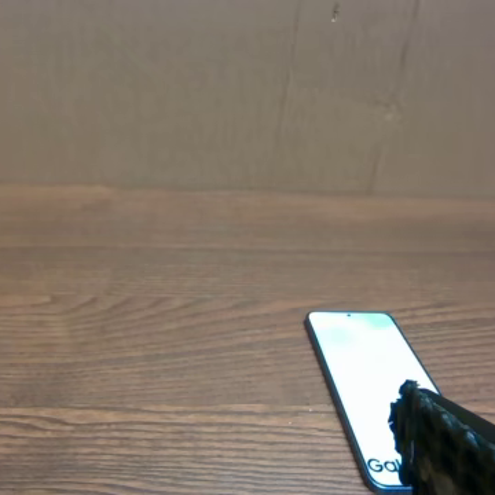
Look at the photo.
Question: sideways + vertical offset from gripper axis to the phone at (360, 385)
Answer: Right 4.8 inches, down 6.0 inches.

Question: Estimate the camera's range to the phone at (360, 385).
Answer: 12.4 inches.

